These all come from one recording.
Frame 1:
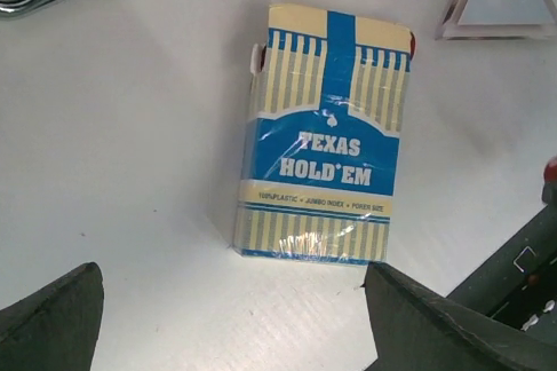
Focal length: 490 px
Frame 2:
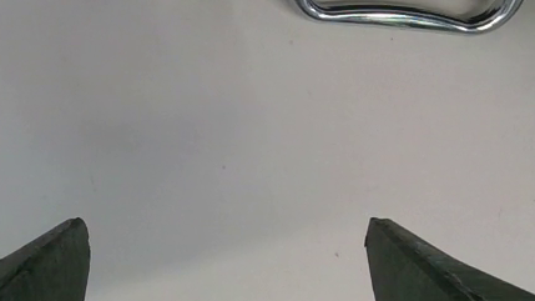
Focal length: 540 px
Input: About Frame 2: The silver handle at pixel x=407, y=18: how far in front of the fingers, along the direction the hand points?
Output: Only counting the approach direction, the silver handle at pixel x=407, y=18 is forward of the fingertip plane by 12.9 cm.
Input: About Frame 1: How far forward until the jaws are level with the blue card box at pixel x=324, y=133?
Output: Counting only the direction the gripper points, the blue card box at pixel x=324, y=133 is ahead of the jaw tips by 7.8 cm.
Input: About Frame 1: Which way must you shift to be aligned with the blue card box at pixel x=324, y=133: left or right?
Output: The lateral correction needed for the blue card box at pixel x=324, y=133 is to the right.
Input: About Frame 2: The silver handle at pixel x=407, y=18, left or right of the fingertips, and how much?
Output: The lateral move that lines the hand up with the silver handle at pixel x=407, y=18 is 8.2 cm right.
